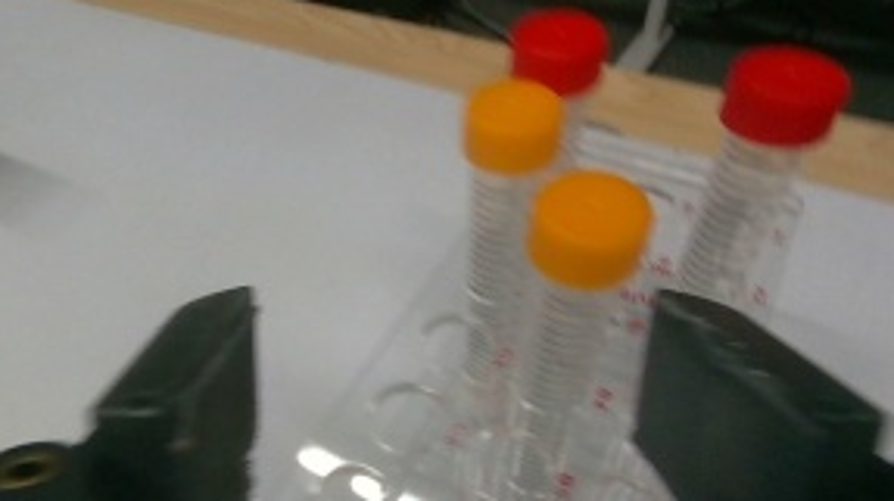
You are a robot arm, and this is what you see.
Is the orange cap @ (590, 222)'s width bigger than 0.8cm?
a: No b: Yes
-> b
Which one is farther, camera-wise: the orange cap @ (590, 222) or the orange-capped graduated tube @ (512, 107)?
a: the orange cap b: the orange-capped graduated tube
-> b
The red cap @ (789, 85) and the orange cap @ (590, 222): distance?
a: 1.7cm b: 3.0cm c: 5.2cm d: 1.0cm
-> c
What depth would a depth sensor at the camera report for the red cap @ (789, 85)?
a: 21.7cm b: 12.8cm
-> b
